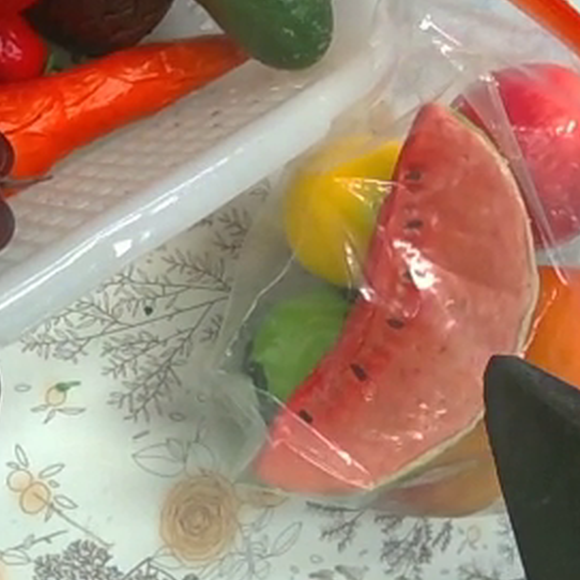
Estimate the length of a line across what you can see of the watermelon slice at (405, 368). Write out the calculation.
True span ≈ 13.0 cm
Opposite edges: (347, 493), (504, 158)
Apparent span = √((504 − 347)² + (493 − 158)²) = 370 px
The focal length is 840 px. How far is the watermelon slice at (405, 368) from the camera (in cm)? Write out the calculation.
Depth = focal length × true span / apparent span = 840 × 13.0 / 370 = 29.5 cm
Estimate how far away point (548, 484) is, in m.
0.12
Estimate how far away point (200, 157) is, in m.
0.28
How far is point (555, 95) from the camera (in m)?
0.32
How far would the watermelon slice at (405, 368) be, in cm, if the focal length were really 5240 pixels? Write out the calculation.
Depth = focal length × true span / apparent span = 5240 × 13.0 / 370 = 184.1 cm
